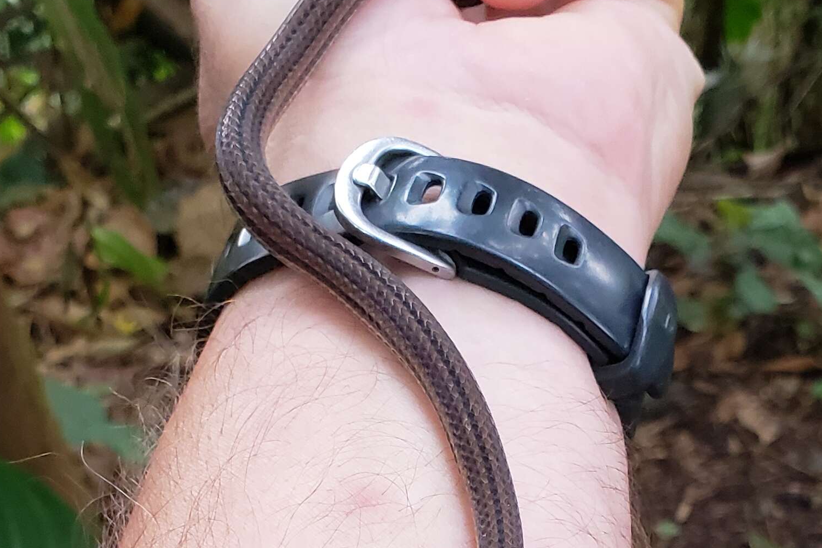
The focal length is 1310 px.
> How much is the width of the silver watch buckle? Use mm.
24
